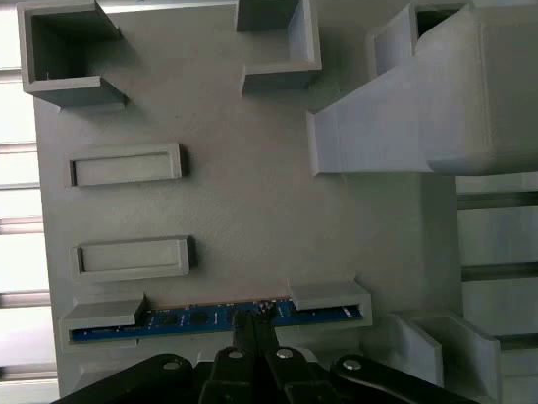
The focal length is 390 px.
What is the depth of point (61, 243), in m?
0.200
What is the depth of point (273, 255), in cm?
20.3
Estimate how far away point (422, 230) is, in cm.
20.5
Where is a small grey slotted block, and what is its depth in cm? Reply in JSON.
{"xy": [58, 29], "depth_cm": 18.0}
